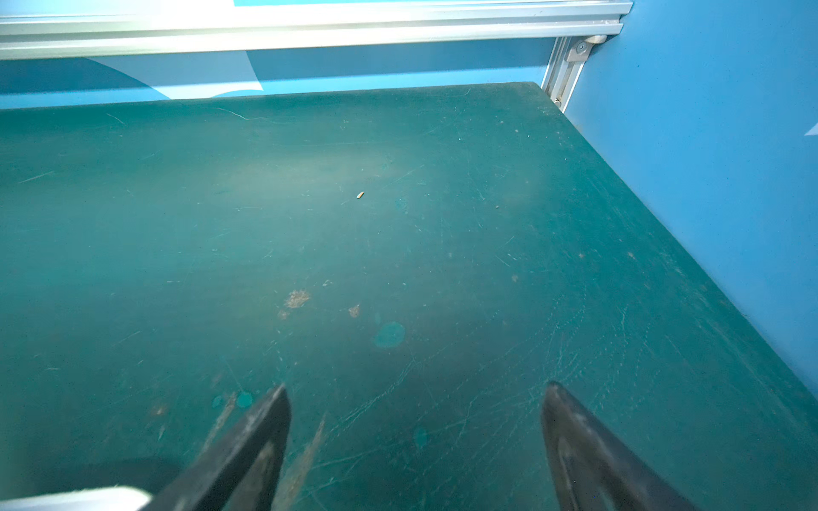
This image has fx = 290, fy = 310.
What depth does the camera see the small pale crumb at column 360, row 195 at (cm)?
Answer:
About 26.1 centimeters
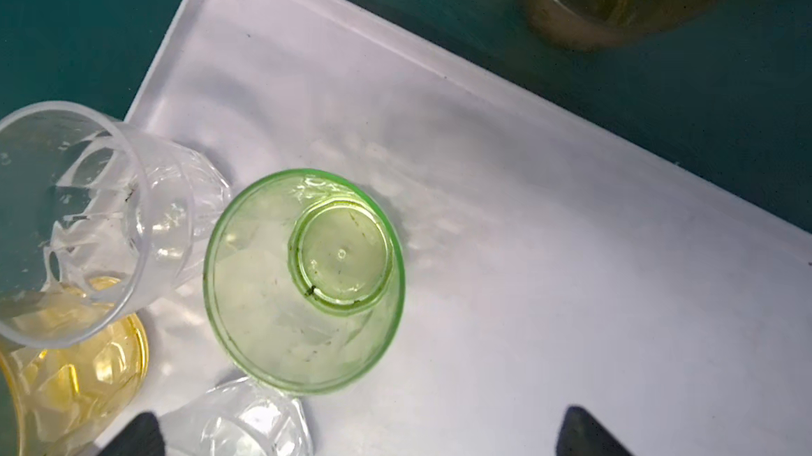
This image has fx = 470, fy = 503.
What depth does the camera see the tray at column 621, row 289 at (cm)?
Answer:
About 21.8 centimeters
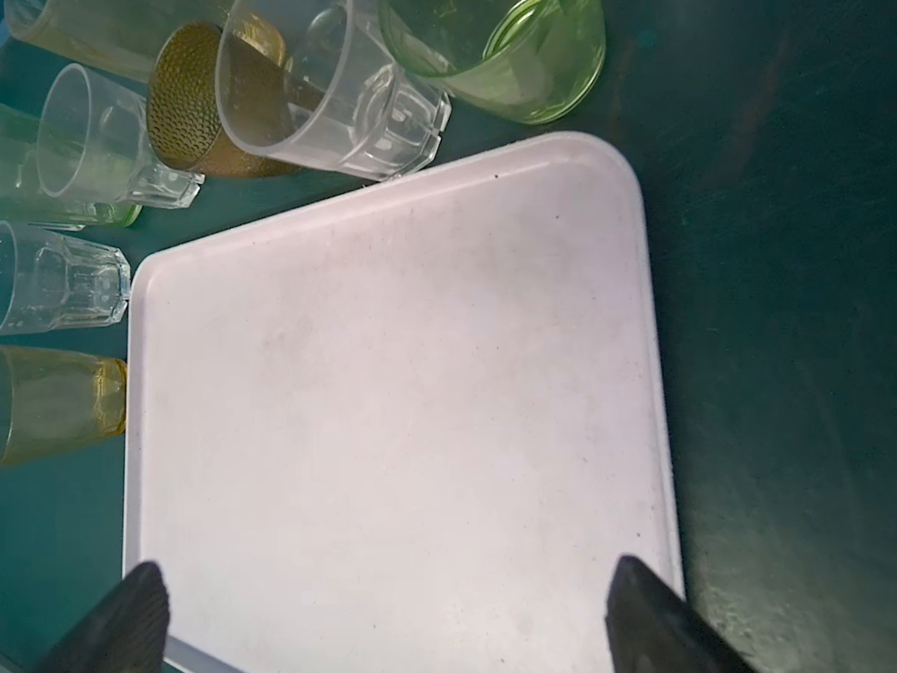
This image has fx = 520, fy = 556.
What depth does the camera see the pale pink tray at column 395, row 387 at (cm)?
Answer:
About 26.9 centimeters
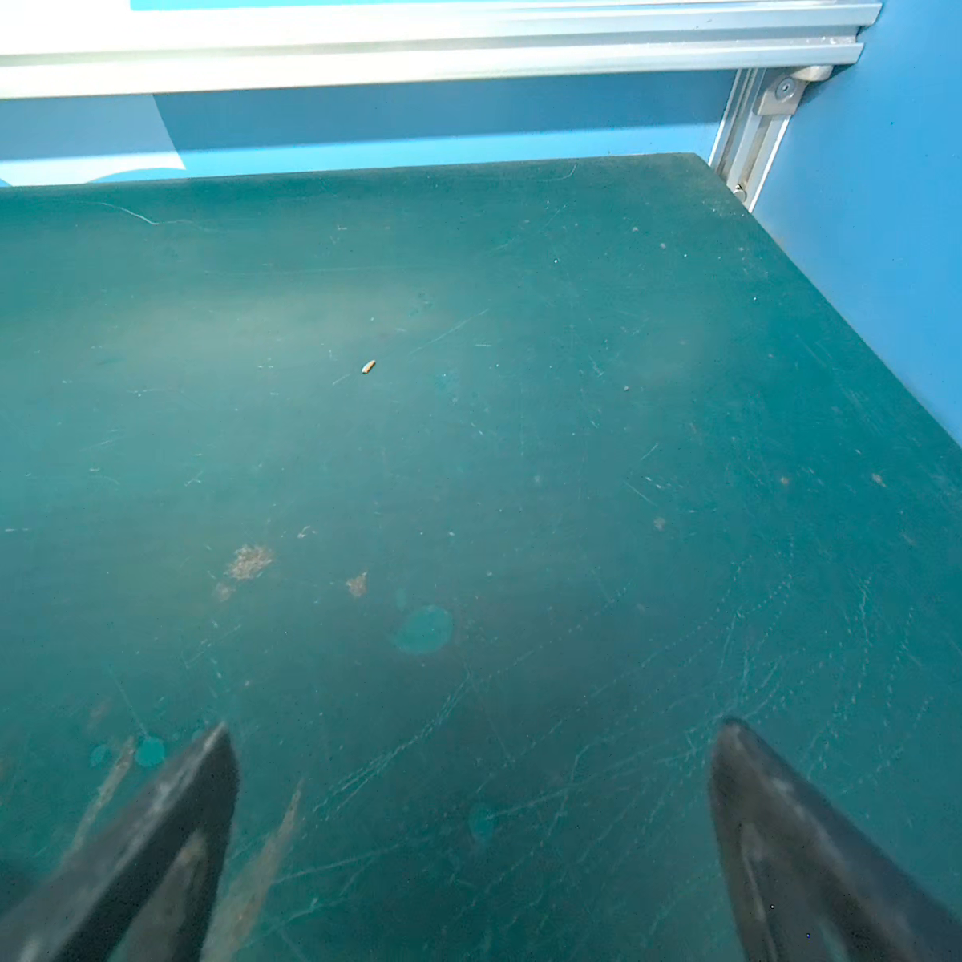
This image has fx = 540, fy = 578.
What depth does the camera see the tiny pale crumb at column 369, row 366 at (cm)?
Answer:
About 26.0 centimeters
